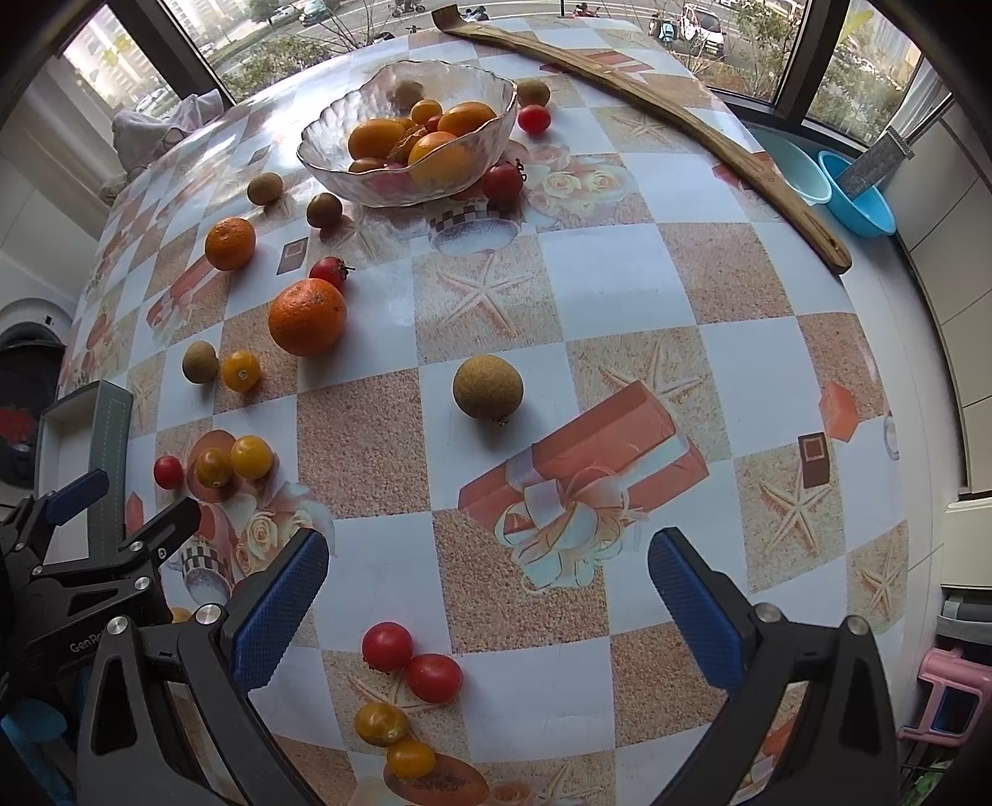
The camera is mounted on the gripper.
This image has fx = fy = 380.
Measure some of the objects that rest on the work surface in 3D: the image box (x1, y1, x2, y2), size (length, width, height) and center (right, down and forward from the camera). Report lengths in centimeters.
red cherry tomato: [404, 653, 463, 703], [2.2, 1.9, 1.9], [-2.4, 10.8, 12.4] cm
red cherry tomato: [361, 622, 413, 672], [2.1, 2.0, 1.9], [-4.2, 9.7, 12.9] cm
yellow cherry tomato: [230, 435, 273, 480], [2.1, 1.8, 1.9], [-11.5, 2.6, 15.7] cm
yellow cherry tomato: [221, 350, 261, 393], [1.9, 1.9, 1.9], [-13.2, -1.8, 17.0] cm
red cherry tomato: [480, 161, 523, 203], [2.1, 1.7, 1.9], [0.4, -11.6, 18.1] cm

